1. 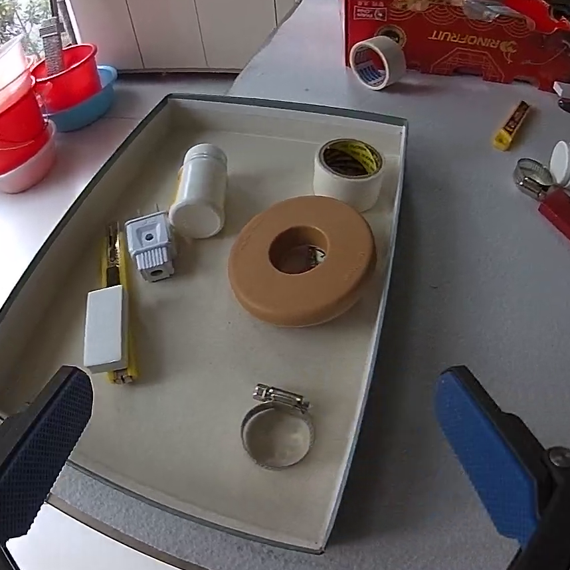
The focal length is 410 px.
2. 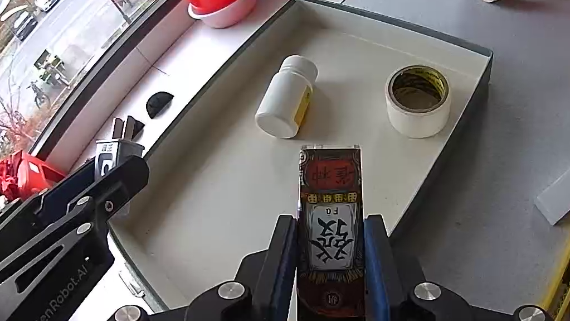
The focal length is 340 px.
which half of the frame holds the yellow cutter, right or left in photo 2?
right

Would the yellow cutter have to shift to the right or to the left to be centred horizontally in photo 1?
right

